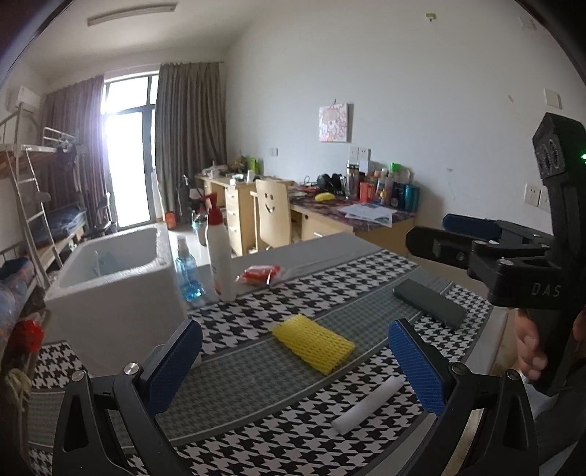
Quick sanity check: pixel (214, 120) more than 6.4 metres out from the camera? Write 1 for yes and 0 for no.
0
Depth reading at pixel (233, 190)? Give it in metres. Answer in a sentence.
The photo places pixel (233, 190) at a depth of 1.71 metres.
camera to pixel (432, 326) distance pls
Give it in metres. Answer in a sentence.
The range from the camera to pixel (432, 326) is 0.31 metres.
